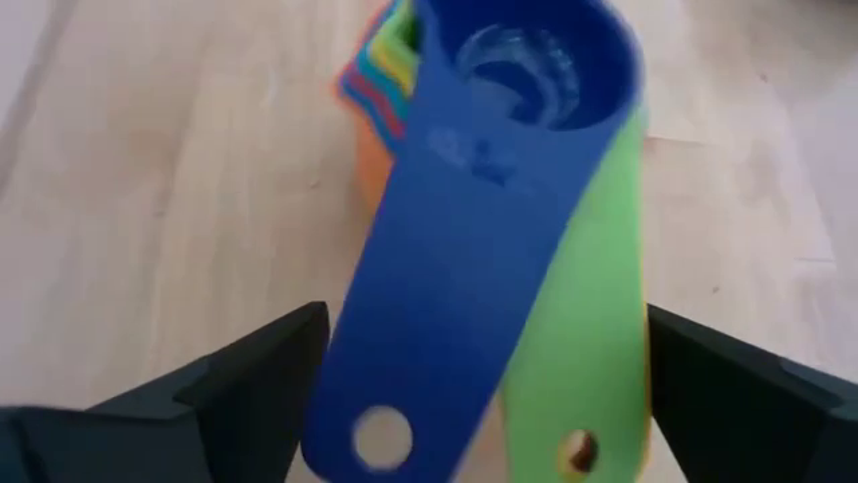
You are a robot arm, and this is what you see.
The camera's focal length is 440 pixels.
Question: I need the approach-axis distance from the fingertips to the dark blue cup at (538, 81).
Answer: Around 0.6 centimetres.

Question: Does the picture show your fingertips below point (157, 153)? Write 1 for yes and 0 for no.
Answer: 1.

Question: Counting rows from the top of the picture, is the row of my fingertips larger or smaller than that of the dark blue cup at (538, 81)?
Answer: Larger.

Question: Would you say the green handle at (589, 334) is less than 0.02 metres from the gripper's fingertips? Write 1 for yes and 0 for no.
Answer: 0

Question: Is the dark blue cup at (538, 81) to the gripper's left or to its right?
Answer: Right.

